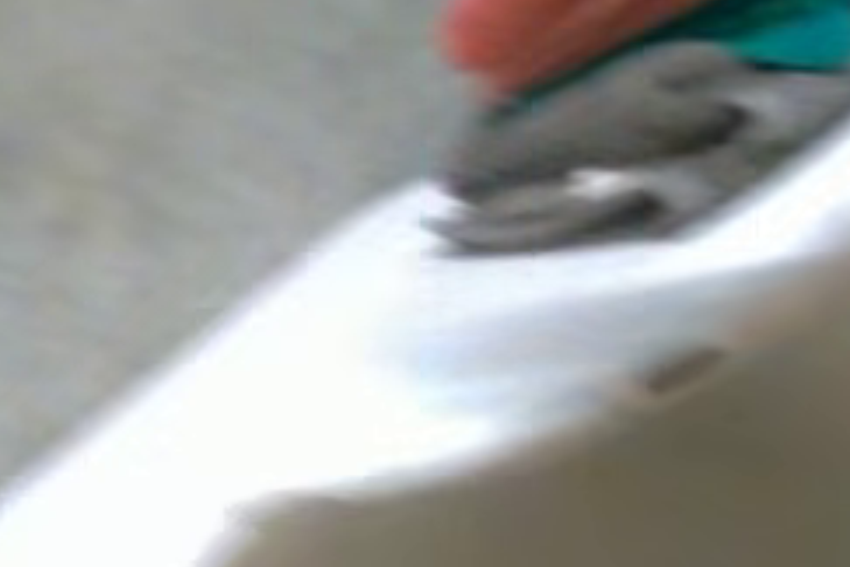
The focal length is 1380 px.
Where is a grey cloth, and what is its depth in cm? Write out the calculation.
Location: (648, 145)
Edges: (665, 48), (732, 202)
Size in the image = √((732 - 665)² + (202 - 48)²) = 168 px
Physical size ≈ 7.0 cm
Depth = focal length × physical size / size in the image = 1380 × 7.0 / 168 = 57.5 cm
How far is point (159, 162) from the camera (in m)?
0.881
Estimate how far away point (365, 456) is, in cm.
51.7
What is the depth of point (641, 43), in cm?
61.6
